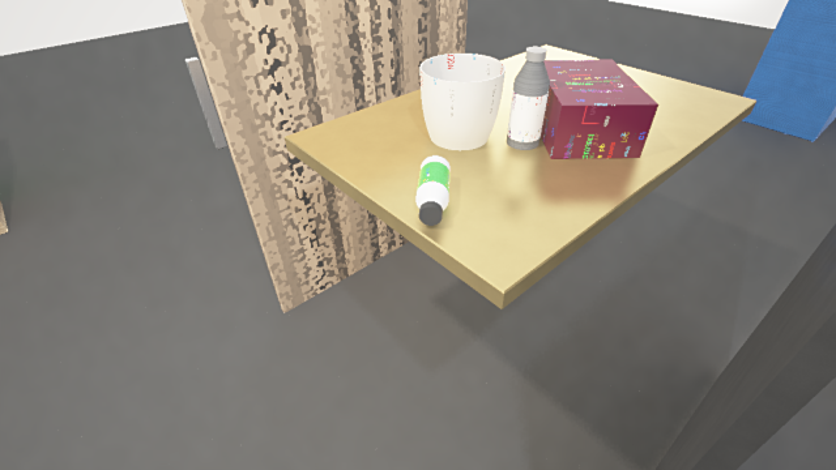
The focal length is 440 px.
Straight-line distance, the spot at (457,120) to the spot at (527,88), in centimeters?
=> 11.3 centimetres
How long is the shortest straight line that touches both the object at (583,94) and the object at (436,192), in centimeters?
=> 17.6 centimetres
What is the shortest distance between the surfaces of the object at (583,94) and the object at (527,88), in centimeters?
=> 0.7 centimetres
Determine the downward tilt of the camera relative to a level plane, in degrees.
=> 40°
